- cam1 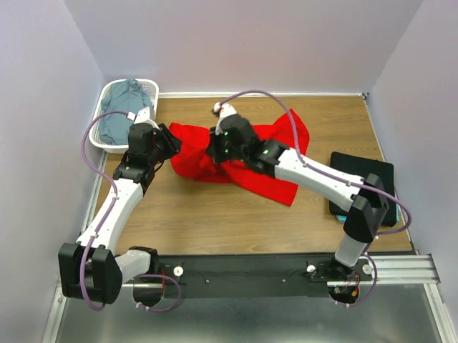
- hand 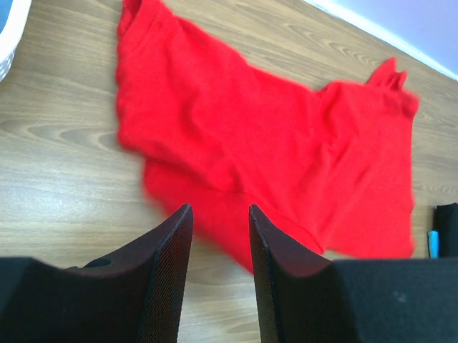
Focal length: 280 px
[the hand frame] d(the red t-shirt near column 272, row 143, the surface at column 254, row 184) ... 70 millimeters
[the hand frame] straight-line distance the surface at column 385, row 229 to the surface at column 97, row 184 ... 463 millimeters
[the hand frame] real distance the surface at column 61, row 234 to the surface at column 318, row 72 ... 443 millimeters
